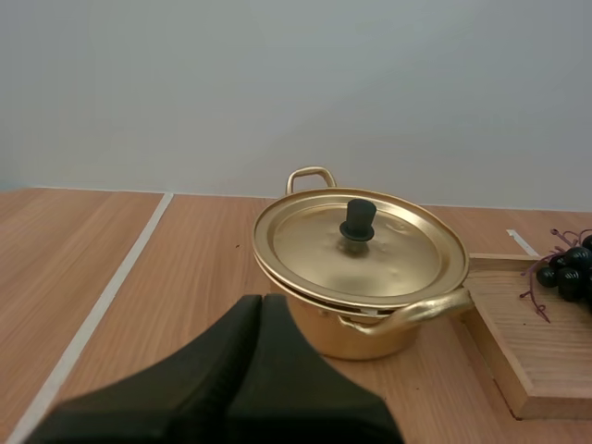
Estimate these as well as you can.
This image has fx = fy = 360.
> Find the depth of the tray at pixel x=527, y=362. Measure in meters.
0.271 m.
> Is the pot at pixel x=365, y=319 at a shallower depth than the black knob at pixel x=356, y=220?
Yes.
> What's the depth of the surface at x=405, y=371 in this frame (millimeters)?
268 mm.
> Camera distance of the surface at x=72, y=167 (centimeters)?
46.5 cm.
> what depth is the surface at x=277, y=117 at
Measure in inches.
17.2 in.
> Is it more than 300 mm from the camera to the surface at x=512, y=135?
Yes.
